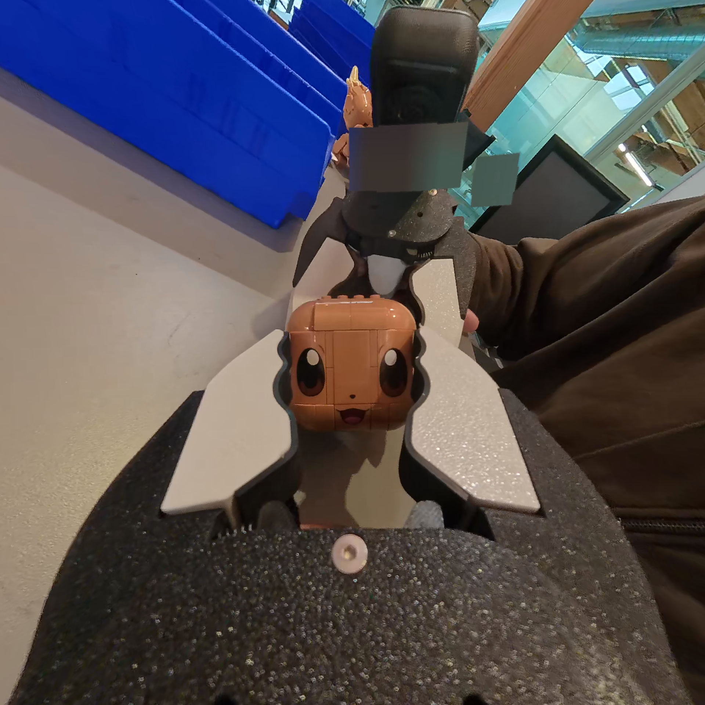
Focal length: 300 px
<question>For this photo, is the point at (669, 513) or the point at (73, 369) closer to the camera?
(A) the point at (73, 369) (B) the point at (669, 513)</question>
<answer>(A) the point at (73, 369)</answer>
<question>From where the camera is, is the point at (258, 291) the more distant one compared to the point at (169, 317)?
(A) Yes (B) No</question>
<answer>(A) Yes</answer>
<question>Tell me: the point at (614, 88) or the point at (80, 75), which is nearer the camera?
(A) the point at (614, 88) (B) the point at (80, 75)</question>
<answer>(B) the point at (80, 75)</answer>
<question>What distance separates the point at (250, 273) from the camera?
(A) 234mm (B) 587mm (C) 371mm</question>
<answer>(A) 234mm</answer>
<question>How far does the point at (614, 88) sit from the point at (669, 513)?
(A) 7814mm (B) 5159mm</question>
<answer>(B) 5159mm</answer>
